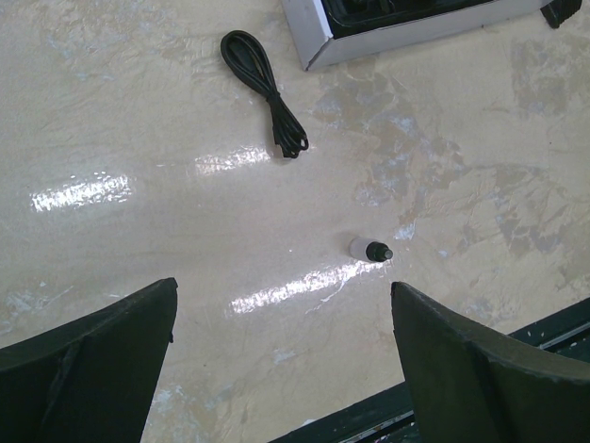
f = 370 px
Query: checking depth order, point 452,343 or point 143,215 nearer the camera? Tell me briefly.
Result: Pretty sure it's point 452,343.
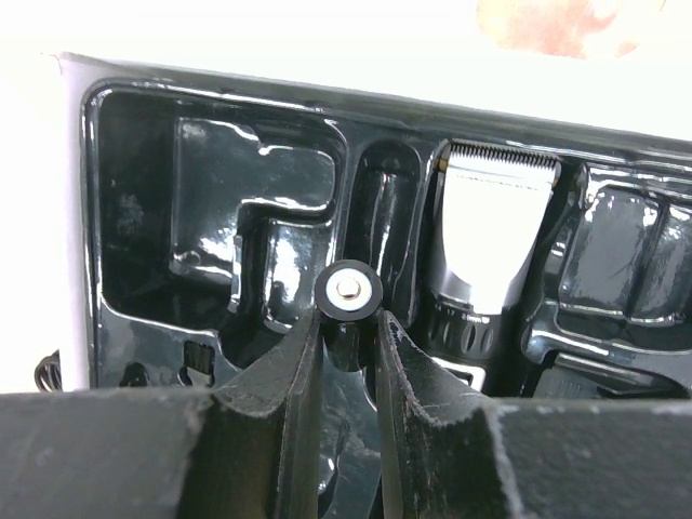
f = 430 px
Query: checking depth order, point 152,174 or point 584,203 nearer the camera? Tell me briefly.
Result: Pretty sure it's point 584,203.
